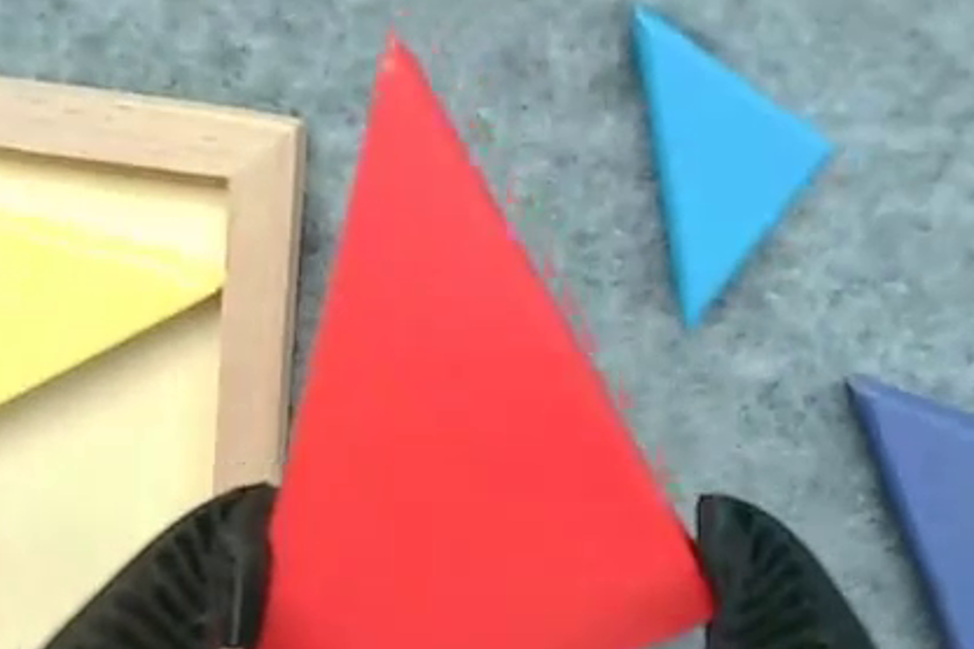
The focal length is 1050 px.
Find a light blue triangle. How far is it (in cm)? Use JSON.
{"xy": [736, 157], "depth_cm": 14.9}
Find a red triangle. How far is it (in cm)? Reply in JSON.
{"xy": [482, 542], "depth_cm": 11.6}
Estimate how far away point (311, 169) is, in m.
0.16
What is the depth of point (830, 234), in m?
0.16
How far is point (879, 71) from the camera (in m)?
0.15
